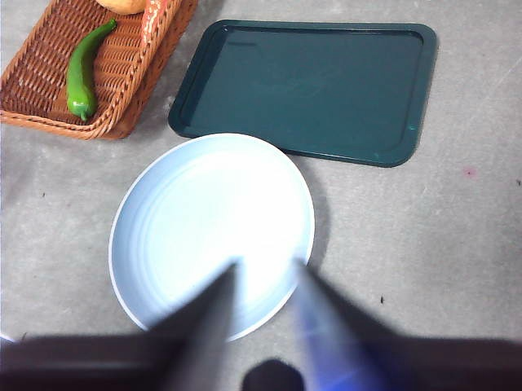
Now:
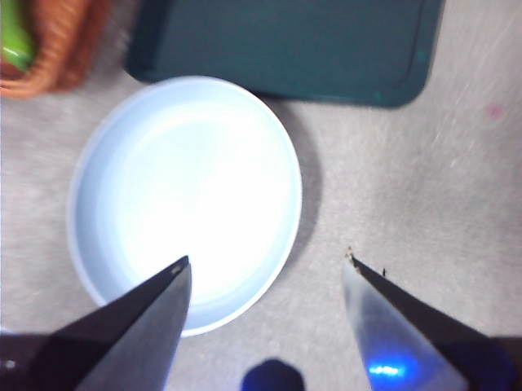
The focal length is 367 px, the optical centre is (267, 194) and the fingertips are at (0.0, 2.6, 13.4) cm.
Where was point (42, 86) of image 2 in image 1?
[104, 131]
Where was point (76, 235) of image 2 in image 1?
[112, 260]
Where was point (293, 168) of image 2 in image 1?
[307, 208]
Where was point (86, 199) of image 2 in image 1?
[125, 228]
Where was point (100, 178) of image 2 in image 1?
[139, 212]
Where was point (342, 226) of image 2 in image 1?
[347, 260]
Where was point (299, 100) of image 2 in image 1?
[312, 156]
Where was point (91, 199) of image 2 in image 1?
[129, 230]
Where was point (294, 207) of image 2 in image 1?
[307, 241]
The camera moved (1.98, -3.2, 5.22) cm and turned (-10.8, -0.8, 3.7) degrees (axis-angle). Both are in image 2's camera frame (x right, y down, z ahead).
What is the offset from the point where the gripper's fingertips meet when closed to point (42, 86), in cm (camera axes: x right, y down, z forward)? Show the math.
In image 1: (104, 131)
Lens distortion: small
With the camera's turn undone = (104, 131) rotated by (10.8, 0.8, -3.7) degrees = (96, 68)
Shift in x = 96 - 42 = 54 px
Pixels from centre = 96 - 267 = -171 px
Depth = (focal length · move right - pixels from centre · move ahead) / shift = (367 · 1.98 - (-171) · 5.22) / 54 = (726.66 - (-892.62)) / 54 = 1619.28 / 54 = 30.0 cm
Right of the camera = (x - centre x) · depth / focal length = (42 - 267) · 30.0 / 367 = -18.4 cm
Down from the camera = (y - centre y) · depth / focal length = (86 - 194) · 30.0 / 367 = -8.8 cm
Offset = (right, down, depth) - fingertips = (-18.4, -8.8, 30.0) - (0.0, 2.6, 13.4) = (-18.4, -11.4, 16.6) cm
Would closing now pinch that exact spot? no
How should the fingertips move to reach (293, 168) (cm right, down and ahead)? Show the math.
In image 1: (307, 208)
Lens distortion: small
With the camera's turn undone = (307, 208) rotated by (10.8, 0.8, -3.7) degrees = (311, 136)
Shift in y = 136 - 168 = -32 px
Pixels from centre = 136 - 194 = -58 px
Depth = (focal length · move down - pixels from centre · move ahead) / shift = (367 · (-3.2) - (-58) · 5.22) / (-32) = (-1174.4 - (-302.76)) / (-32) = -871.64 / (-32) = 27.2 cm
Right of the camera = (x - centre x) · depth / focal length = (293 - 267) · 27.2 / 367 = 1.9 cm
Down from the camera = (y - centre y) · depth / focal length = (168 - 194) · 27.2 / 367 = -1.9 cm
Offset = (right, down, depth) - fingertips = (1.9, -1.9, 27.2) - (0.0, 2.6, 13.4) = (1.9, -4.5, 13.8) cm
Would closing now pinch that exact spot? no
